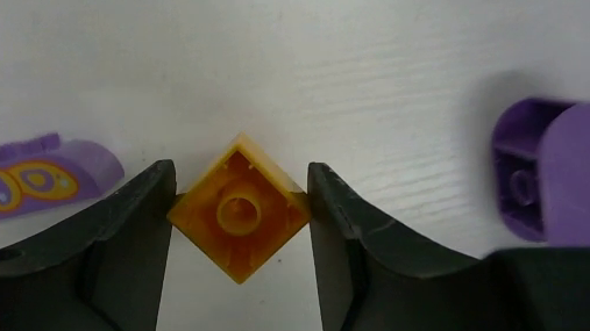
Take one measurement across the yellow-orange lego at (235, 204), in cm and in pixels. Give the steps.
True size ≈ 3.2 cm
Edge pixels: (203, 174), (281, 246)
Size in the image = sqrt((281 - 203)^2 + (246 - 174)^2) = 106 px
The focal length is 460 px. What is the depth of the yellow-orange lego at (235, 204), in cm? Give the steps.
Distance from the camera = focal length * true size / size in the image = 460 * 3.2 / 106 = 13.9 cm
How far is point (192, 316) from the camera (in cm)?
19.2
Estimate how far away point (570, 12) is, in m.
0.18
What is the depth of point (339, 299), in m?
0.09
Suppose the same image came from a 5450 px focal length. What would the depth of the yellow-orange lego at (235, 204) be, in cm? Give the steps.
Distance from the camera = focal length * true size / size in the image = 5450 * 3.2 / 106 = 164.5 cm
